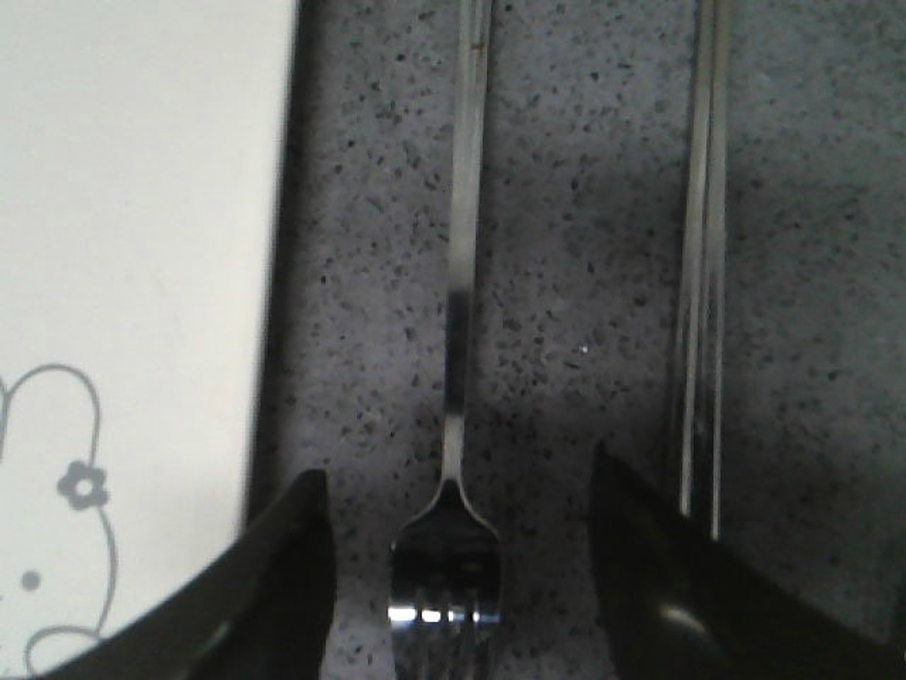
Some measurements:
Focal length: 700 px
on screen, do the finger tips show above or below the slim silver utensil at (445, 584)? The finger tips appear above the slim silver utensil at (445, 584) in the image.
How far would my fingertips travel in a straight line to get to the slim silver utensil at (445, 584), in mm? Around 38 millimeters to the slim silver utensil at (445, 584).
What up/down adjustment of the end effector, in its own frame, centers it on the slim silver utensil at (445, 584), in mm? The up/down offset of the slim silver utensil at (445, 584) from the tool axis, in the gripper frame, is 32 millimeters down.
